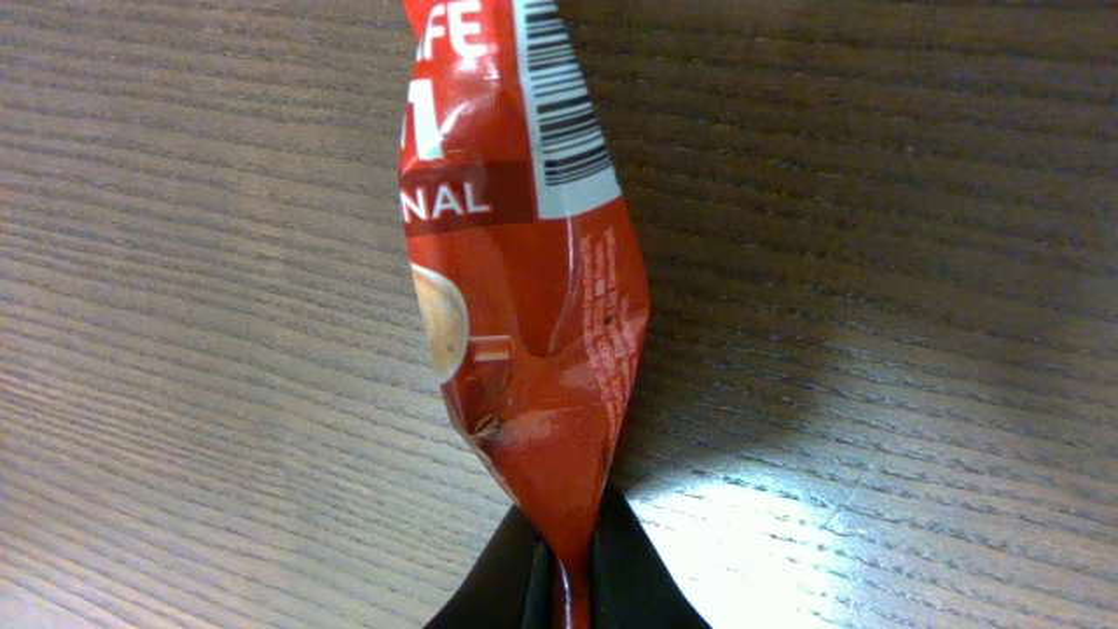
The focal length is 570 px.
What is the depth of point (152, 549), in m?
0.146
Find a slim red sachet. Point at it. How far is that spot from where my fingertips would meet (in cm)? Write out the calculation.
Where the fingertips would meet: pixel (557, 515), depth ≈ 9.5 cm
Slim red sachet: pixel (523, 262), depth ≈ 6.6 cm
Ahead = object depth − fingertip depth = 6.6 − 9.5 = -2.9 cm
Right of the fingertips ≈ -0.4 cm
Down from the fingertips ≈ -4.0 cm
Straight-line distance = √(ahead² + right² + down²) = √((-2.9)² + (-0.4)² + (-4.0)²) = 5.0 cm
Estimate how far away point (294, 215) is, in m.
0.100
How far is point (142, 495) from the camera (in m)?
0.139
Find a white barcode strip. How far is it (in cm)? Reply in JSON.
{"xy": [563, 105], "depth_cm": 6.4}
